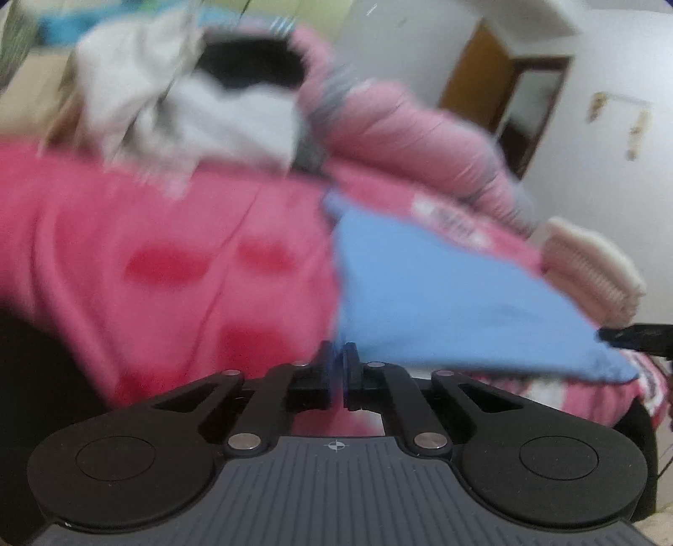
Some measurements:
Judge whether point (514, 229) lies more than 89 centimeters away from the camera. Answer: yes
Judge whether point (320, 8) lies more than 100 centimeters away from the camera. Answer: yes
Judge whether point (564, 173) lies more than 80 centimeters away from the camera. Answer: yes
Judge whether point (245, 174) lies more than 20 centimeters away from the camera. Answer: yes
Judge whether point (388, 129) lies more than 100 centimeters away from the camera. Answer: no
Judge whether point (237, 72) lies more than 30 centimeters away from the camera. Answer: yes
